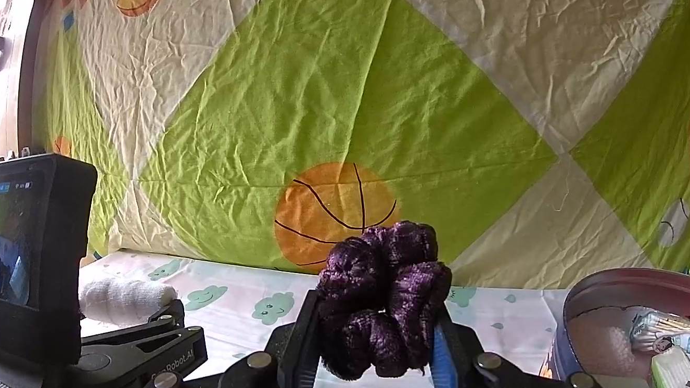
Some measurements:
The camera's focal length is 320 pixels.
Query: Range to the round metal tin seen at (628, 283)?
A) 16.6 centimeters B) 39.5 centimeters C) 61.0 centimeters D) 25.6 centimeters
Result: D) 25.6 centimeters
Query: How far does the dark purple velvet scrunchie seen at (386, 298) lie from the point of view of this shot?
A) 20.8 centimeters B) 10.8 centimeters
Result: B) 10.8 centimeters
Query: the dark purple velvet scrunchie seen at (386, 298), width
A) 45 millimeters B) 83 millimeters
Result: A) 45 millimeters
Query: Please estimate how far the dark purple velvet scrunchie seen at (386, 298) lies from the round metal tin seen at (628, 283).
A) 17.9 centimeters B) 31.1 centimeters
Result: B) 31.1 centimeters
